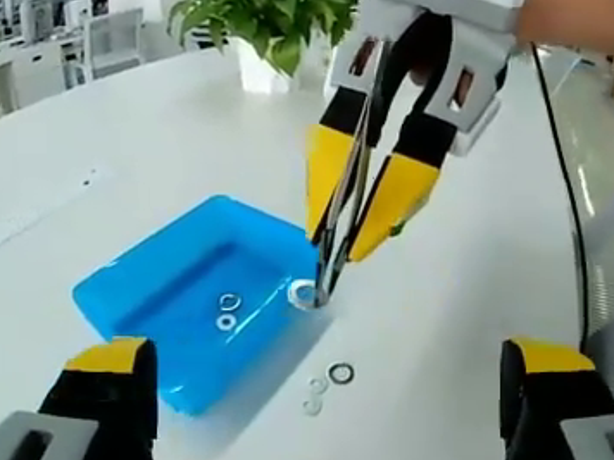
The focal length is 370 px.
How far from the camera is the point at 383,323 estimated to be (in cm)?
28.1

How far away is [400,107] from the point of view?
687 mm

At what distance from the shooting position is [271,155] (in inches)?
19.91

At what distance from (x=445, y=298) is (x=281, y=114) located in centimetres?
46.5

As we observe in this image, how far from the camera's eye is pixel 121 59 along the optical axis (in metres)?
2.06

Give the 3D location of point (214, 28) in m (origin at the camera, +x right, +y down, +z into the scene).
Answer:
(-0.192, -0.397, 0.633)

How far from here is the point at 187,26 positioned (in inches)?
22.66

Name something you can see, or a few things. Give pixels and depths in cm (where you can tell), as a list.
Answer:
- tweezers (335, 240)
- washer (304, 292)
- container (138, 292): 27.6 cm

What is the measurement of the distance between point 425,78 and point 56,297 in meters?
0.35

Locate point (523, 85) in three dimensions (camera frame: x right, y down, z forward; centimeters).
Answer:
(72.3, -46.4, 98.9)

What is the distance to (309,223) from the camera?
14.7 centimetres

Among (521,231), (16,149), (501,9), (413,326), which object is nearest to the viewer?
(501,9)

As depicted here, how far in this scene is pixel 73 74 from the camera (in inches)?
80.93

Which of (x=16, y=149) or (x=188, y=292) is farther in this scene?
(x=16, y=149)

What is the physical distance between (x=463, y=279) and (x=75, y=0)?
361.9 cm

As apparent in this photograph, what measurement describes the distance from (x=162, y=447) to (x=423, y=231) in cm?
31.5

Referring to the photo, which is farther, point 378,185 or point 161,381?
point 161,381

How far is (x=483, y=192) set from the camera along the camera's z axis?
43.9 centimetres
